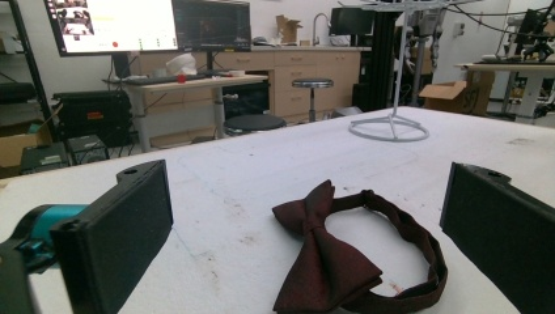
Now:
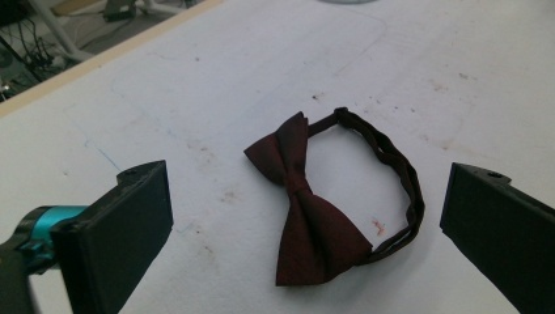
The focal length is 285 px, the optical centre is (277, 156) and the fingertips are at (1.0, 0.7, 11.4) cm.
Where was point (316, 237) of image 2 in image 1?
[324, 266]
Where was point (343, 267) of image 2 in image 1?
[348, 289]
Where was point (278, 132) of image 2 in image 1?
[306, 196]
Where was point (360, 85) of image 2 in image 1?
[389, 186]
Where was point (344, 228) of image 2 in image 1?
[354, 256]
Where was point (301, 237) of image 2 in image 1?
[310, 264]
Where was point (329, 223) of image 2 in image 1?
[339, 251]
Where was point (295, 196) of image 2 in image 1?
[310, 233]
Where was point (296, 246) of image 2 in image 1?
[303, 272]
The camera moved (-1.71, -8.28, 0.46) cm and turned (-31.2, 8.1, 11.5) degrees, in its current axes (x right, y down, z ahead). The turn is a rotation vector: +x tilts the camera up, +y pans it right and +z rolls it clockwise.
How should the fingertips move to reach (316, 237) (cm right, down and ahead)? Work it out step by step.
Match in image 1: (324, 266)
Lens distortion: small
Without the rotation = (324, 266) rotated by (31.2, -8.1, -11.5) degrees = (286, 99)
Disparity in y = 99 - 237 = -138 px
Pixels from centre = 99 - 156 = -57 px
Depth = (focal length * move down - pixels from centre * move ahead) / disparity = (285 * (-8.28) - (-57) * 0.46) / (-138) = (-2359.8 - (-26.22)) / (-138) = -2333.58 / (-138) = 16.9 cm
Right of the camera = (x - centre x) * depth / focal length = (316 - 277) * 16.9 / 285 = 2.3 cm
Down from the camera = (y - centre y) * depth / focal length = (237 - 156) * 16.9 / 285 = 4.8 cm
Offset = (right, down, depth) - fingertips = (2.3, 4.8, 16.9) - (1.0, 0.7, 11.4) = (1.3, 4.1, 5.5) cm
Between the fingers? no
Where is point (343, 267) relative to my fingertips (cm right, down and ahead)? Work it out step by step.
Match in image 1: (348, 289)
Lens distortion: small
Without the rotation = (348, 289) rotated by (31.2, -8.1, -11.5) degrees = (309, 114)
Disparity in y = 114 - 267 = -153 px
Pixels from centre = 114 - 156 = -42 px
Depth = (focal length * move down - pixels from centre * move ahead) / disparity = (285 * (-8.28) - (-42) * 0.46) / (-153) = (-2359.8 - (-19.32)) / (-153) = -2340.48 / (-153) = 15.3 cm
Right of the camera = (x - centre x) * depth / focal length = (343 - 277) * 15.3 / 285 = 3.5 cm
Down from the camera = (y - centre y) * depth / focal length = (267 - 156) * 15.3 / 285 = 6.0 cm
Offset = (right, down, depth) - fingertips = (3.5, 6.0, 15.3) - (1.0, 0.7, 11.4) = (2.5, 5.3, 3.9) cm
Between the fingers? no
